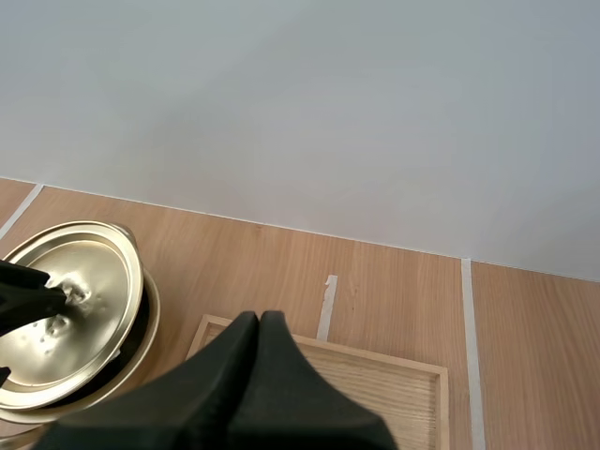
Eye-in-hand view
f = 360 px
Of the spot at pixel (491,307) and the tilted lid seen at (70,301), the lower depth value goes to the tilted lid seen at (70,301).
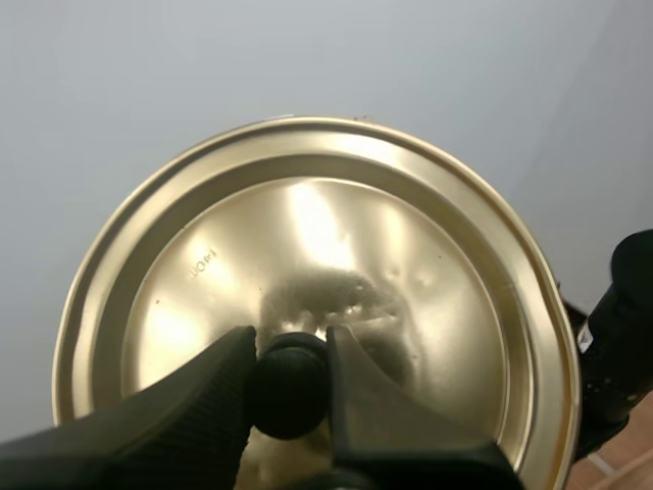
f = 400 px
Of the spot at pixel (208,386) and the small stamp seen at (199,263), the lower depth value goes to the spot at pixel (208,386).
